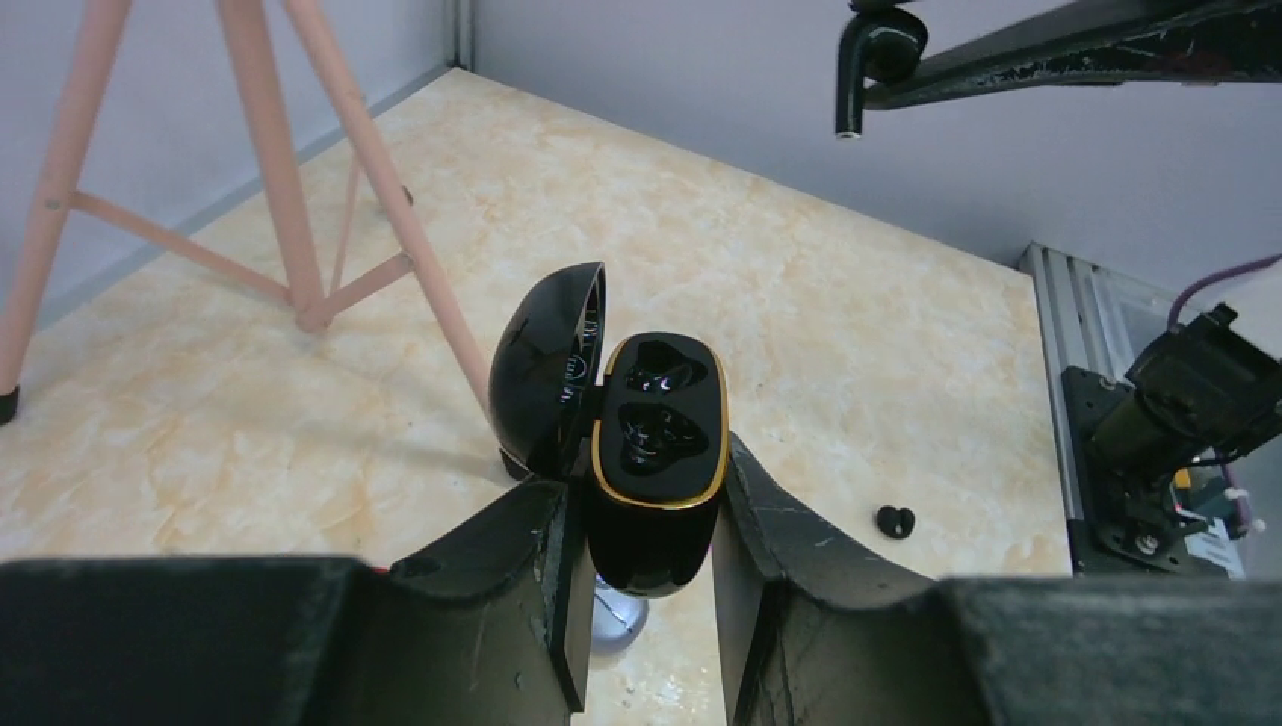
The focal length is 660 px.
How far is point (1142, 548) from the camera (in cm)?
47.0
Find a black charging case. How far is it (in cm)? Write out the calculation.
Position in the image: (653, 439)
Edge pixels: (525, 296), (711, 532)
Apparent span = √((711 - 525)² + (532 - 296)²) = 300 px
Actual span ≈ 5.0 cm
Depth = focal length · actual span / apparent span = 660 · 5.0 / 300 = 11.0 cm
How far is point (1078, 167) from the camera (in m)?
0.690
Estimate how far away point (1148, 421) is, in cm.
48.3
